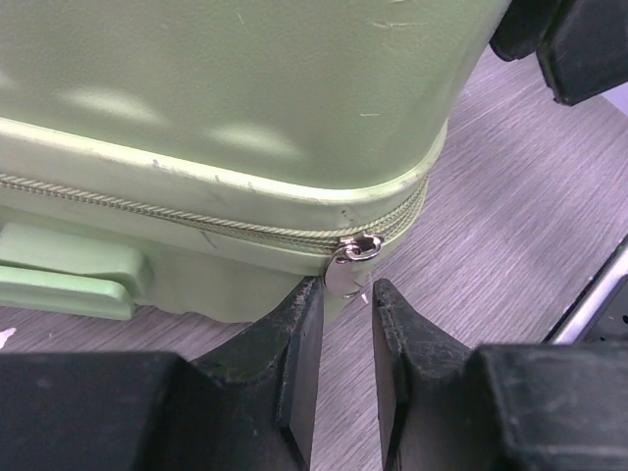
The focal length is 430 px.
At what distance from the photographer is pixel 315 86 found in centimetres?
7.9

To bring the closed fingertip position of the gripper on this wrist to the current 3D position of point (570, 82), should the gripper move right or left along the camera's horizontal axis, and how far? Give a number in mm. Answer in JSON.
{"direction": "right", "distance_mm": 31}

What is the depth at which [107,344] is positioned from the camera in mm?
222

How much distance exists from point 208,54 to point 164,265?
9.5 centimetres

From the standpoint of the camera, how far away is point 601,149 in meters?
0.363

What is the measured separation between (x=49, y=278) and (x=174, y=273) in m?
0.038

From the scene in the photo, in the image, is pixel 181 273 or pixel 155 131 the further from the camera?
pixel 181 273

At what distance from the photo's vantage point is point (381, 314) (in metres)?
0.107

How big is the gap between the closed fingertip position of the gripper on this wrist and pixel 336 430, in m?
0.108

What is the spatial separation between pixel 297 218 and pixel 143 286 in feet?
0.238

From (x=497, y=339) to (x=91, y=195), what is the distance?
0.778 feet

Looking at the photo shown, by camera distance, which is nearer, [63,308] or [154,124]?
[154,124]

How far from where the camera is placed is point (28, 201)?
0.119 metres

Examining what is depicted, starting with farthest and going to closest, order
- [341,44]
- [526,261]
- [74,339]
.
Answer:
1. [526,261]
2. [74,339]
3. [341,44]

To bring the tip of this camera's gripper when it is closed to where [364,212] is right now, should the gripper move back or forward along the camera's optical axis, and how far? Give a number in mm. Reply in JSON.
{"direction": "back", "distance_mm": 41}

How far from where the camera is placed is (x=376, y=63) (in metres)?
0.073

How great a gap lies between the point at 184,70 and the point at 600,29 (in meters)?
0.071

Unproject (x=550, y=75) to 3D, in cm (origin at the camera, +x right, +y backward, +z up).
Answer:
(4.0, -6.8, 2.7)

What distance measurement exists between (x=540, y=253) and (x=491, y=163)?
0.272 ft

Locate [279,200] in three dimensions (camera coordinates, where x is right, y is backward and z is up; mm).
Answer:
(-8, -102, 8)

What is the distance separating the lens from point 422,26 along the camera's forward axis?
0.223 feet

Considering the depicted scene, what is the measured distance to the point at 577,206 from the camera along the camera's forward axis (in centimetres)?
32.4

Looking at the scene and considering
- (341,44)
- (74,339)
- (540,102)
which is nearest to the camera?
(341,44)

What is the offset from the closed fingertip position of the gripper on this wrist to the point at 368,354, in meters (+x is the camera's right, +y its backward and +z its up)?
(0.020, -0.091, -0.049)

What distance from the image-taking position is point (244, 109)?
3.36 inches

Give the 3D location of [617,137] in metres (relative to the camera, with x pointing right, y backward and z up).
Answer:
(0.289, -0.376, 0.093)
